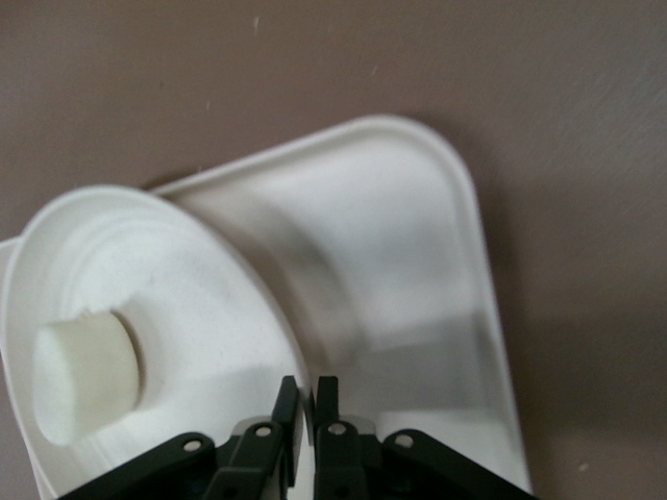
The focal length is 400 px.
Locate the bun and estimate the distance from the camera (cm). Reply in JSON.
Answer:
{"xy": [85, 375], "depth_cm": 18.4}

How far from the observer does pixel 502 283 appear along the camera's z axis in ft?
0.452

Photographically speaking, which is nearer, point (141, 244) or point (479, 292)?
point (479, 292)

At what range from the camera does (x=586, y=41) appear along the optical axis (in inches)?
4.69

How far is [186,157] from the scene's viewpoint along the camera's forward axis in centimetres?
19.3

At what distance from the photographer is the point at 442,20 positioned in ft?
0.445

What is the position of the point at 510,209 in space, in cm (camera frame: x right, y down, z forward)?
(5.8, -1.4, 13.4)

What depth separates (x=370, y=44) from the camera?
14.7 centimetres

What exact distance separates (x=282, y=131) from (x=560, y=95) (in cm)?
10.2

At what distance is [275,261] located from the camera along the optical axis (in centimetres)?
17.1

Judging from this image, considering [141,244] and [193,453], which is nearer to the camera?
[193,453]

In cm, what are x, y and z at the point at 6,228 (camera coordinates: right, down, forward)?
(-22.1, -1.5, 26.8)

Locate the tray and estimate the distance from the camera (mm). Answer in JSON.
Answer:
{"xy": [417, 250], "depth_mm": 142}

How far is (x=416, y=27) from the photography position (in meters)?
0.140

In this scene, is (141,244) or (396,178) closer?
(396,178)

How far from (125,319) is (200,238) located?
73 millimetres

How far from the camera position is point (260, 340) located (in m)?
0.171

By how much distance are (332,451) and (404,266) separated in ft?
0.220

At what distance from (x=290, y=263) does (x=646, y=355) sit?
126mm

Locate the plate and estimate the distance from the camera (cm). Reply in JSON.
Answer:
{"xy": [198, 302], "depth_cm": 18.2}
